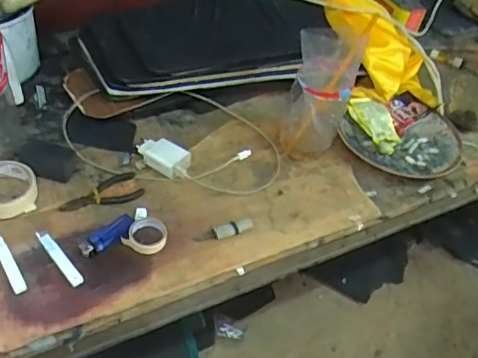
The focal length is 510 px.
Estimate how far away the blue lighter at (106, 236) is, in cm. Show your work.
Opposite edges: (80, 252), (133, 218)
Real size ≈ 8.2 cm
Size in the image = √((133 − 80)² + (252 − 218)²) = 63 px
Depth = focal length × real size ÷ size in the image = 510 × 8.2 ÷ 63 = 66.4 cm
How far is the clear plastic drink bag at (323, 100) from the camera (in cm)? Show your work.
Opposite edges: (330, 28), (302, 156)
Real size ≈ 19.9 cm
Size in the image = √((330 − 302)² + (156 − 28)²) = 131 px
Depth = focal length × real size ÷ size in the image = 510 × 19.9 ÷ 131 = 77.5 cm
